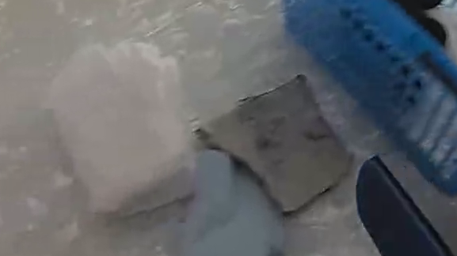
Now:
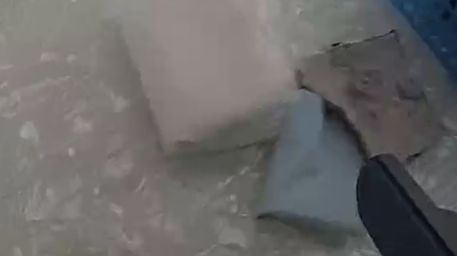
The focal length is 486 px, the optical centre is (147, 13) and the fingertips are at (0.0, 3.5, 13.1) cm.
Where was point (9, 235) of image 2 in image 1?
out of view
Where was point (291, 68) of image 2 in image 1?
[189, 136]
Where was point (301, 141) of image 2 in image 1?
[209, 196]
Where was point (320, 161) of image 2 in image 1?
[229, 211]
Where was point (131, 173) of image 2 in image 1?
[76, 239]
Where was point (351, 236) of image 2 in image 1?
out of view
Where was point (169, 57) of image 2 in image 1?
[88, 142]
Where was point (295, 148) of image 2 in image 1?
[203, 203]
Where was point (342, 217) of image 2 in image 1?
out of view
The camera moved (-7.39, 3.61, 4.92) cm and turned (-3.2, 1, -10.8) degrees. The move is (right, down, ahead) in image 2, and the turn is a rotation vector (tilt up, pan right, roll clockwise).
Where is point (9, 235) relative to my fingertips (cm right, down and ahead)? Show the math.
In image 1: out of view, so can't triangulate
Depth by eye ≈ 24.7 cm
Right of the camera ≈ -7.8 cm
Down from the camera ≈ 12.6 cm
Offset = (right, down, depth) − fingertips = (-7.8, 12.6, 24.7) − (0.0, 3.5, 13.1) = (-7.8, 9.1, 11.6) cm
If I closed now, would that point be between the fingertips? no
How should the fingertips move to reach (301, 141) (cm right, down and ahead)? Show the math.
In image 1: (209, 196)
Lens distortion: noticeable, but triangulation still works here
Without the rotation = (209, 196) rotated by (3.2, -1, 10.8) degrees = (167, 173)
Disparity in x = 167 − 301 = -134 px
Pixels from centre = 167 − 147 = 20 px
Depth = (focal length × move right − pixels from centre × move ahead) / disparity = (486 × (-7.39) − 20 × 4.92) / (-134) = (-3591.54 − 98.4) / (-134) = -3689.94 / (-134) = 27.5 cm
Right of the camera ≈ 9.3 cm
Down from the camera ≈ 7.7 cm
Offset = (right, down, depth) − fingertips = (9.3, 7.7, 27.5) − (0.0, 3.5, 13.1) = (9.3, 4.2, 14.4) cm
If I closed now, would that point be between the fingertips? no
